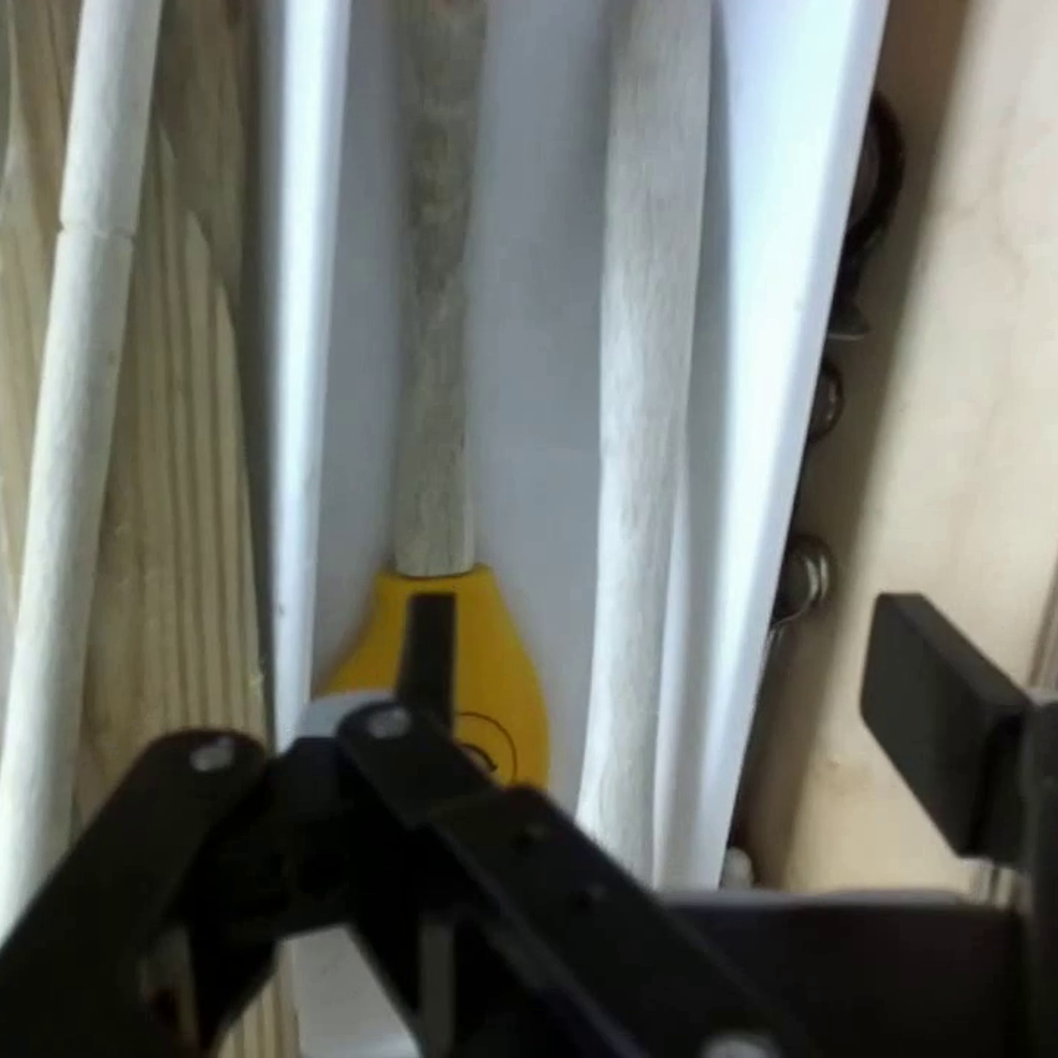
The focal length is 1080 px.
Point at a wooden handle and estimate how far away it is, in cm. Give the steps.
Location: (638, 604)
Edges: (599, 435), (682, 440)
Size in pixels = √((682 - 599)² + (440 - 435)²) = 83 px
Physical size ≈ 1.6 cm
Distance = focal length × physical size / size in pixels = 1080 × 1.6 / 83 = 20.8 cm
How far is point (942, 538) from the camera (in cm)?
21.3
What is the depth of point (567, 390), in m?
0.236
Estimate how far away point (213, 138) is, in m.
0.180
